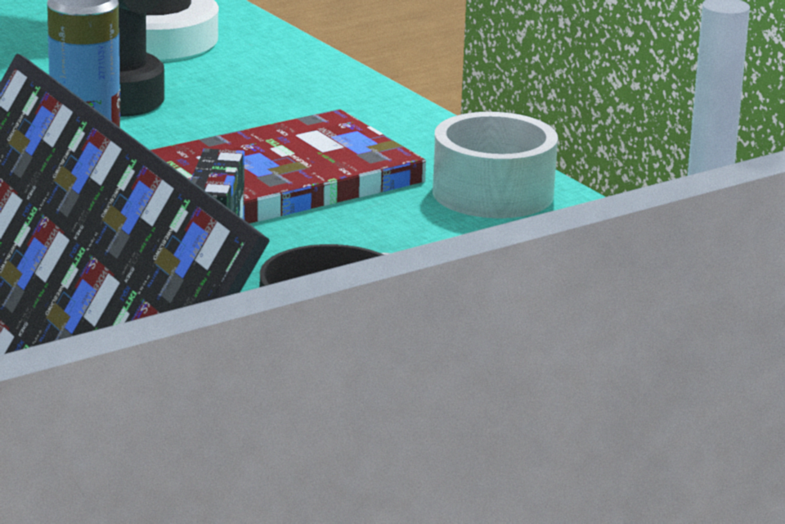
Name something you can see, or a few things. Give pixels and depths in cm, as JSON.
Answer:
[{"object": "book", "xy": [307, 163], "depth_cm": 192.9}]

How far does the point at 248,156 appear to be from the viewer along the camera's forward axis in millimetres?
1937

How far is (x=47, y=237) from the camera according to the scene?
1569mm

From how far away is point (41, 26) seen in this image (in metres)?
2.238

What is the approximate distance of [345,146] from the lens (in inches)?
77.18

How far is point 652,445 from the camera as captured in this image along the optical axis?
1.235m

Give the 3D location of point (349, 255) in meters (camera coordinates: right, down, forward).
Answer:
(-0.027, -0.004, 1.577)

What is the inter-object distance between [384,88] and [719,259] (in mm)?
940

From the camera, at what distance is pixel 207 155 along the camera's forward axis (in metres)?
1.757

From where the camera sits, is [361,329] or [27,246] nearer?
[361,329]

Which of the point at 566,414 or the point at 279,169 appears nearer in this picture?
the point at 566,414

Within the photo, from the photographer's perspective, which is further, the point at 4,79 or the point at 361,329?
the point at 4,79

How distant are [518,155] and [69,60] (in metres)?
0.343

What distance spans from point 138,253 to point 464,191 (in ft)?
1.462

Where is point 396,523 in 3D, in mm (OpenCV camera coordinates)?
(2, 118, 1154)

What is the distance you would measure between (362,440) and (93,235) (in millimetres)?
455

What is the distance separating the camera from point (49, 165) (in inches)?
62.82

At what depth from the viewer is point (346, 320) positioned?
109.1 centimetres
